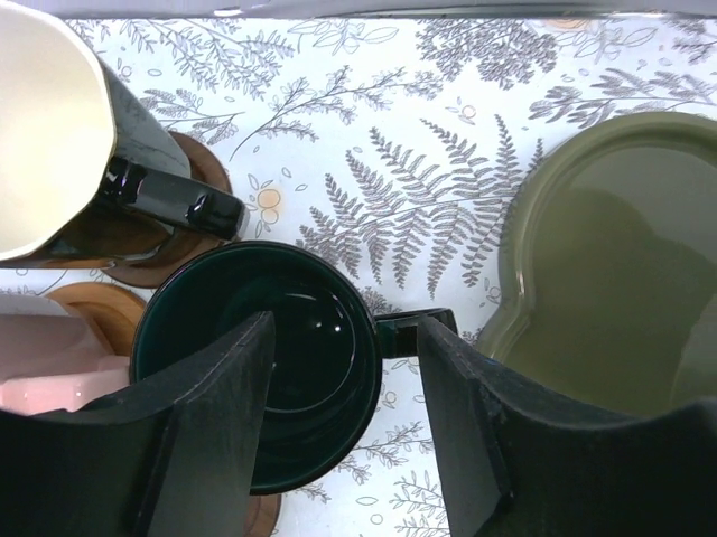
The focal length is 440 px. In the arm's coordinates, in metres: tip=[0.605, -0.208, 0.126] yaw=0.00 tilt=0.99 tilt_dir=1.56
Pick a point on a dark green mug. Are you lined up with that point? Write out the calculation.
Dark green mug: at (314, 352)
Where the gripper would land if lowered straight down: (345, 325)
Error right in the image ~ -0.012 m
Error up in the image ~ -0.012 m
Image right, in the arm's axes = (cos(yaw), sin(yaw)) = (cos(0.00), sin(0.00)) = (1.000, 0.000)
Image up, in the arm's axes = (-sin(yaw), cos(yaw)) = (0.000, 1.000)
Move = error right * image right + error up * image up = -0.012 * (1.000, 0.000) + (-0.012) * (0.000, 1.000) = (-0.012, -0.012) m
Target = tip + move = (0.605, -0.208) + (-0.012, -0.012) = (0.593, -0.220) m
Length of the move = sqrt((-0.012)**2 + (-0.012)**2) = 0.017 m
Lined up (within 0.02 m)? 0.017 < 0.02, so yes
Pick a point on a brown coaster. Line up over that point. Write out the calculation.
Brown coaster: at (270, 520)
Where the gripper would land if lowered straight down: (345, 325)
Error right in the image ~ -0.038 m
Error up in the image ~ -0.107 m
Image right, in the arm's axes = (cos(yaw), sin(yaw)) = (cos(0.00), sin(0.00)) = (1.000, 0.000)
Image up, in the arm's axes = (-sin(yaw), cos(yaw)) = (0.000, 1.000)
Move = error right * image right + error up * image up = -0.038 * (1.000, 0.000) + (-0.107) * (0.000, 1.000) = (-0.038, -0.107) m
Target = tip + move = (0.605, -0.208) + (-0.038, -0.107) = (0.567, -0.315) m
Length of the move = sqrt((-0.038)**2 + (-0.107)**2) = 0.114 m
Lined up to begin with (within 0.02 m)? 0.114 >= 0.02, so no
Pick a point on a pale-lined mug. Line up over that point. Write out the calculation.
Pale-lined mug: at (46, 123)
Where the gripper would land if lowered straight down: (345, 325)
Error right in the image ~ -0.100 m
Error up in the image ~ 0.065 m
Image right, in the arm's axes = (cos(yaw), sin(yaw)) = (cos(0.00), sin(0.00)) = (1.000, 0.000)
Image up, in the arm's axes = (-sin(yaw), cos(yaw)) = (0.000, 1.000)
Move = error right * image right + error up * image up = -0.100 * (1.000, 0.000) + 0.065 * (0.000, 1.000) = (-0.100, 0.065) m
Target = tip + move = (0.605, -0.208) + (-0.100, 0.065) = (0.505, -0.143) m
Length of the move = sqrt((-0.100)**2 + 0.065**2) = 0.119 m
Lined up to begin with (within 0.02 m)? 0.119 >= 0.02, so no
